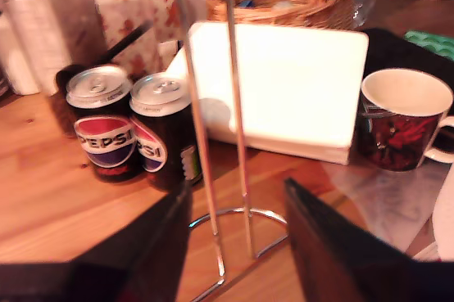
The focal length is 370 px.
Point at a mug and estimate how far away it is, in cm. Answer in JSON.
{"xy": [405, 101], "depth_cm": 39.6}
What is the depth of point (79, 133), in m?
0.363
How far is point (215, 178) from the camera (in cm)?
39.8
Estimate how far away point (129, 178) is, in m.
0.395
